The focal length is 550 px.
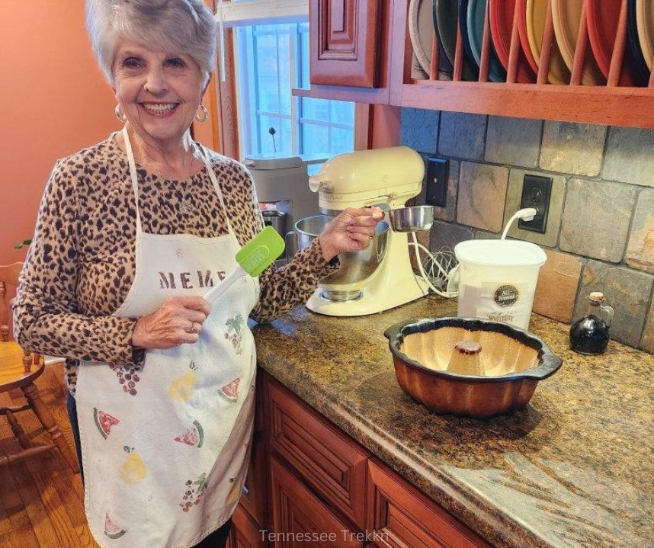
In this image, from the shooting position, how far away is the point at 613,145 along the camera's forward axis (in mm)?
1127

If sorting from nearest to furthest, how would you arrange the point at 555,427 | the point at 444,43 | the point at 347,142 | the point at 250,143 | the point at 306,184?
the point at 555,427 → the point at 444,43 → the point at 306,184 → the point at 347,142 → the point at 250,143

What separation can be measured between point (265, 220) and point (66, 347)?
2.48 feet

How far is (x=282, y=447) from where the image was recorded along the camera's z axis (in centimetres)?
121

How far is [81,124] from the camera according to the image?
283 cm

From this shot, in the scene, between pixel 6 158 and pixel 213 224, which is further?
pixel 6 158

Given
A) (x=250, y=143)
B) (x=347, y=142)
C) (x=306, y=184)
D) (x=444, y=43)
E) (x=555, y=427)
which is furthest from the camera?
(x=250, y=143)

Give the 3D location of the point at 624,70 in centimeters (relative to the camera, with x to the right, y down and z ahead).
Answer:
(46, -31, 85)

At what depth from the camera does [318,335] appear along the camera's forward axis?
1.23 metres

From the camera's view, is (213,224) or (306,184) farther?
(306,184)

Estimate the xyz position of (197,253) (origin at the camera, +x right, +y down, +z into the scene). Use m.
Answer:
(-0.25, -0.04, 1.06)

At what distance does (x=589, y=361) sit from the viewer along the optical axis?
1120 millimetres

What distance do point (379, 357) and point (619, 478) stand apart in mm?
471

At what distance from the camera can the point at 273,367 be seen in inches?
45.3

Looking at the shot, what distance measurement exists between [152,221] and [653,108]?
2.75ft

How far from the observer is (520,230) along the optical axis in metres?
1.35

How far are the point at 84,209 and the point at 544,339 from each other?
984mm

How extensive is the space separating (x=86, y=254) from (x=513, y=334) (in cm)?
79

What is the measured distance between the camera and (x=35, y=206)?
110 inches

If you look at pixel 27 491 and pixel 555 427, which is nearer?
pixel 555 427

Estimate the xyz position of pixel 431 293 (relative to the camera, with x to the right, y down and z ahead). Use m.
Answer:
(0.28, 0.05, 1.45)

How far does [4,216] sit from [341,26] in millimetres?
2234

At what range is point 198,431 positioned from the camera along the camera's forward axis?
1.10 meters
